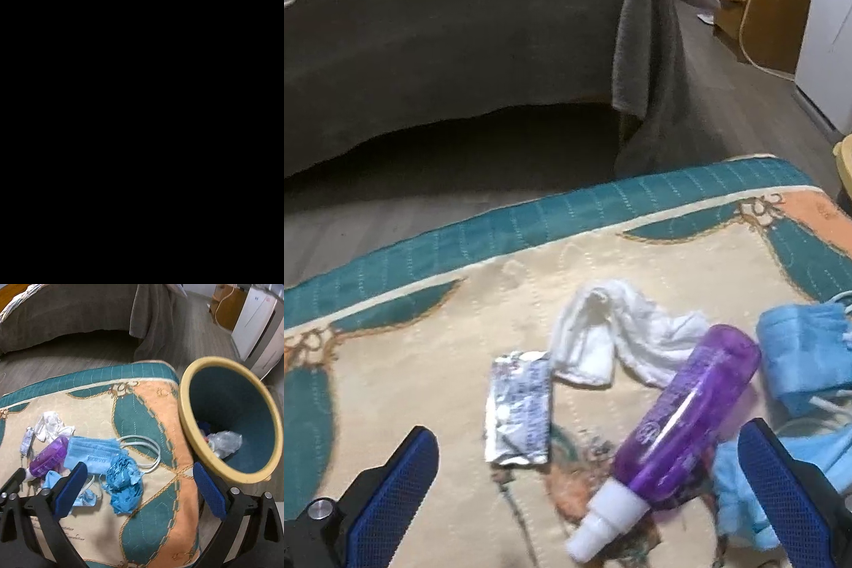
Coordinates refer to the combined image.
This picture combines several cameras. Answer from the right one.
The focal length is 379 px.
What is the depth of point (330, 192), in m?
0.680
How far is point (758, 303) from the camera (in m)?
0.215
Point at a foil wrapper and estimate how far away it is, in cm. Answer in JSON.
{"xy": [519, 408], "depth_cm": 17.6}
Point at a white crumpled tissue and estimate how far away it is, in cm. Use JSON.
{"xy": [621, 335], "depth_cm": 19.4}
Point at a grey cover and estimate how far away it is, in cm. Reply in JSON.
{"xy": [406, 59], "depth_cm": 46.1}
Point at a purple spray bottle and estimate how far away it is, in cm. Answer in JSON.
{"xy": [670, 426], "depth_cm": 15.1}
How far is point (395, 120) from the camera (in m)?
0.555
